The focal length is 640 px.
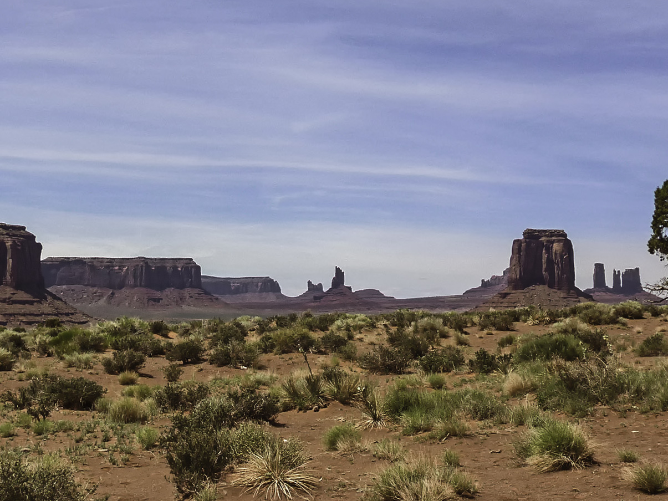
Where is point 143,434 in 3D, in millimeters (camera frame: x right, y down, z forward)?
(-4141, 4002, 13385)

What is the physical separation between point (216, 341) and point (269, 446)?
71.7 ft

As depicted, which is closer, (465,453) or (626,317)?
(465,453)

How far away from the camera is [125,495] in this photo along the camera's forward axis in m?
9.91

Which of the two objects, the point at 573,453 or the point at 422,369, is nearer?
the point at 573,453

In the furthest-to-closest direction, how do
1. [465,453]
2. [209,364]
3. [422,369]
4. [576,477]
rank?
1. [209,364]
2. [422,369]
3. [465,453]
4. [576,477]

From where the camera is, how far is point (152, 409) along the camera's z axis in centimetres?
1668

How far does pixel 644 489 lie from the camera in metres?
8.82

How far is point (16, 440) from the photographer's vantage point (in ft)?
44.8

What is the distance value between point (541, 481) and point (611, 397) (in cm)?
608

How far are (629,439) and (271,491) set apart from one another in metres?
6.75

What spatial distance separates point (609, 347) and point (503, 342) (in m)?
8.06

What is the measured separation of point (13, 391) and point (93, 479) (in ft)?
37.7

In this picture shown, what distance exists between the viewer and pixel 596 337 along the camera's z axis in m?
27.4

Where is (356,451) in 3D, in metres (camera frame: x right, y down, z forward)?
(0.41, 3.88, 12.26)

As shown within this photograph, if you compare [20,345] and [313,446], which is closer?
[313,446]

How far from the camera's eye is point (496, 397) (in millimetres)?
17441

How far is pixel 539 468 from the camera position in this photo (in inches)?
407

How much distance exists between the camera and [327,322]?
39.8 m

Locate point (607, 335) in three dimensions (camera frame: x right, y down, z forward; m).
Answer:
(12.89, 4.04, 31.75)

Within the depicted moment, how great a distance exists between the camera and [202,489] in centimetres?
965

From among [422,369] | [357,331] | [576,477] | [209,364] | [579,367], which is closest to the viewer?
[576,477]

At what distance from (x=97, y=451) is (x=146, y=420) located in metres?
3.23
